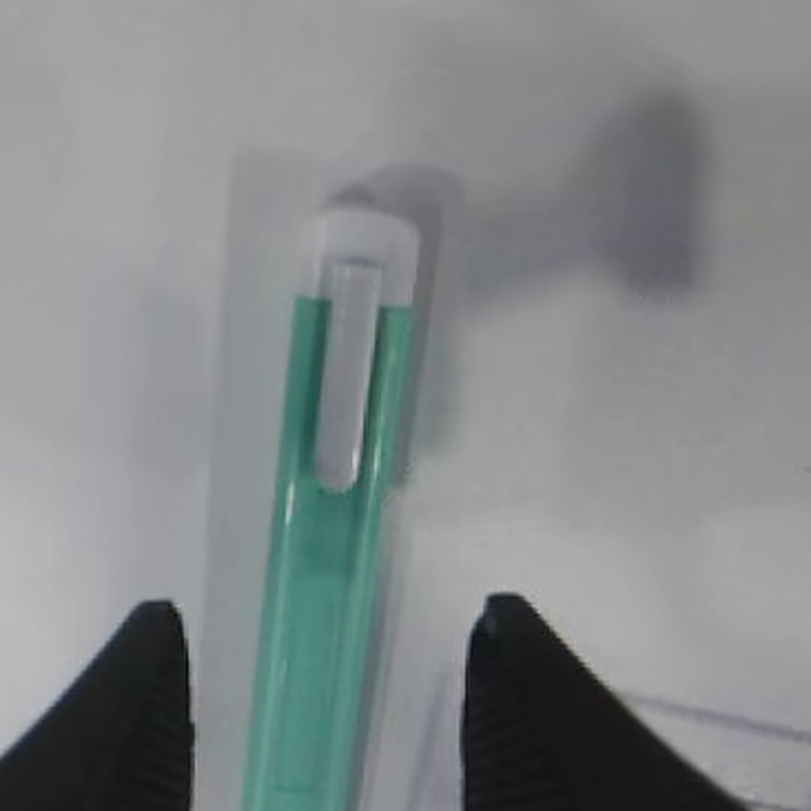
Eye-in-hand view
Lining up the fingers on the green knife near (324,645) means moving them 0.1 cm to the right and 2.1 cm down.
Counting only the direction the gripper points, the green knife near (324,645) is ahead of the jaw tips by 2.4 cm.
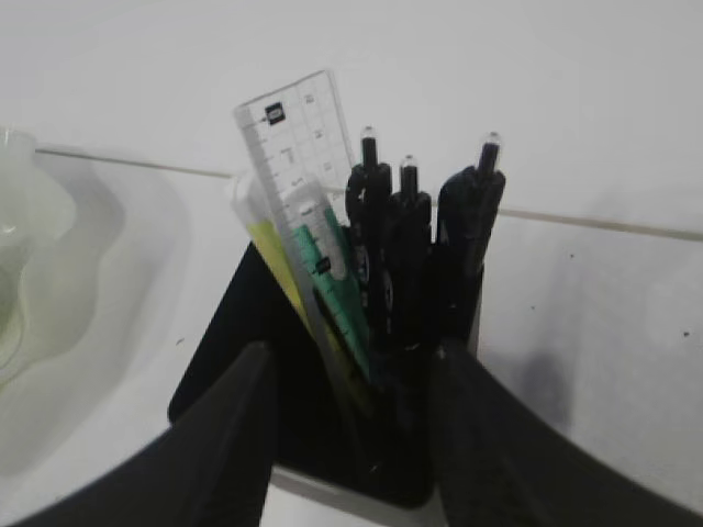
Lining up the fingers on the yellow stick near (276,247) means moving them 2.1 cm to the left and 0.4 cm up.
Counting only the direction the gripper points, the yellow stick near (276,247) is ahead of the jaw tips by 4.9 cm.
